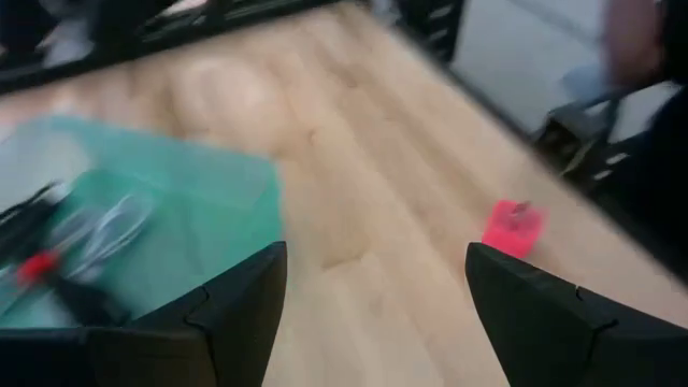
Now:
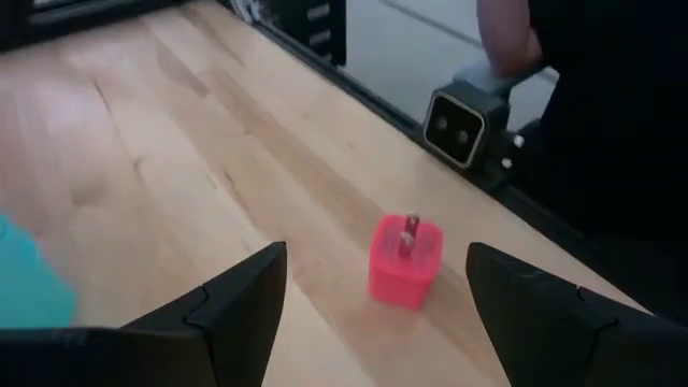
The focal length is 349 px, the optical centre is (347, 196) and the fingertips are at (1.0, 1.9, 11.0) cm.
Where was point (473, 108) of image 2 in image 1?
[578, 132]
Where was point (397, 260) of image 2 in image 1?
[508, 231]
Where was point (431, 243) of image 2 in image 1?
[532, 223]
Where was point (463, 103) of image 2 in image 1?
[571, 128]
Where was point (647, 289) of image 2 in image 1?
out of view
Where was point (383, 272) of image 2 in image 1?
[497, 238]
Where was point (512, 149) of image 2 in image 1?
[609, 164]
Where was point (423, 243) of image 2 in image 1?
[526, 222]
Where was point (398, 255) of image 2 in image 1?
[509, 228]
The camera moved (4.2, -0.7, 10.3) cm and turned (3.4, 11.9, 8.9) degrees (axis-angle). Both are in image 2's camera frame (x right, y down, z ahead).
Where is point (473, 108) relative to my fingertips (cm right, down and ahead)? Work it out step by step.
Match in image 1: (578, 132)
Lens distortion: small, but the point shifts too little to triangulate reliably
Depth ≈ 21.7 cm
Right of the camera = (x - centre x) · depth / focal length = (473 - 347) · 21.7 / 349 = 7.8 cm
Down from the camera = (y - centre y) · depth / focal length = (108 - 196) · 21.7 / 349 = -5.5 cm
From the fingertips = (right, down, depth) - fingertips = (7.8, -5.5, 21.7) - (1.0, 1.9, 11.0) = (6.8, -7.4, 10.7) cm
Between the fingers? no
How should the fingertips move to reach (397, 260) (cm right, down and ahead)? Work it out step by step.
Match in image 1: (508, 231)
Lens distortion: small
Corrected for the turn = (508, 231) rotated by (-3.4, -11.9, -8.9) degrees = (432, 230)
Parallax in x = 432 - 397 = 35 px
Pixels from centre = 432 - 347 = 85 px
Depth = (focal length · move right - pixels from centre · move ahead) / parallax = (349 · 4.2 - 85 · 10.3) / 35 = (1465.8 - 875.5) / 35 = 590.3 / 35 = 16.9 cm
Right of the camera = (x - centre x) · depth / focal length = (397 - 347) · 16.9 / 349 = 2.4 cm
Down from the camera = (y - centre y) · depth / focal length = (260 - 196) · 16.9 / 349 = 3.1 cm
From the fingertips = (right, down, depth) - fingertips = (2.4, 3.1, 16.9) - (1.0, 1.9, 11.0) = (1.4, 1.2, 5.9) cm
Between the fingers? no
